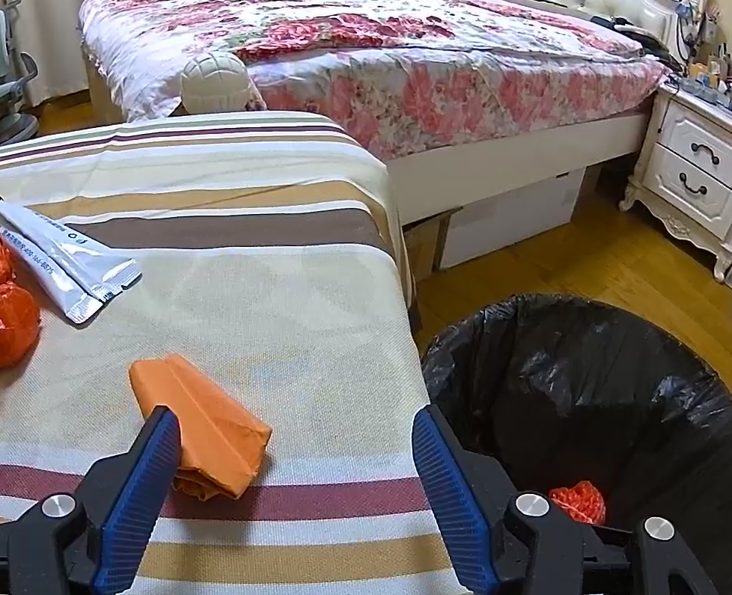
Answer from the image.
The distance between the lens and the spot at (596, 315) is 32.3 cm.
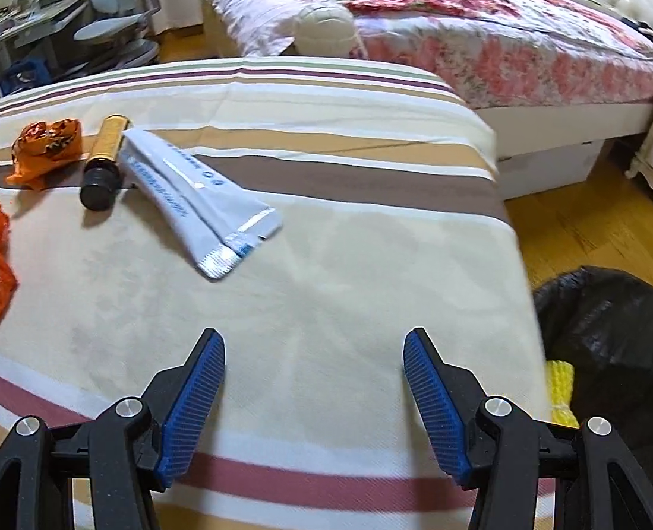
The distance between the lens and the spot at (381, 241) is 16.3 cm.
